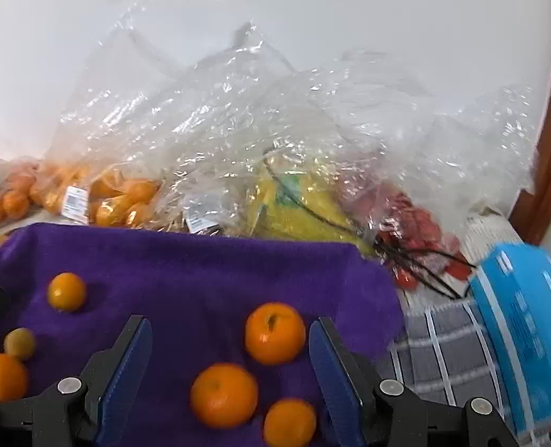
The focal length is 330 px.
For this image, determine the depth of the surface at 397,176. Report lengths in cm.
31.9
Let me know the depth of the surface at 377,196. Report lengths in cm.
30.3
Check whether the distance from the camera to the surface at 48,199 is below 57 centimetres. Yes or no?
yes
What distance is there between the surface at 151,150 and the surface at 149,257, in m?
0.122
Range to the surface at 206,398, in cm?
17.1
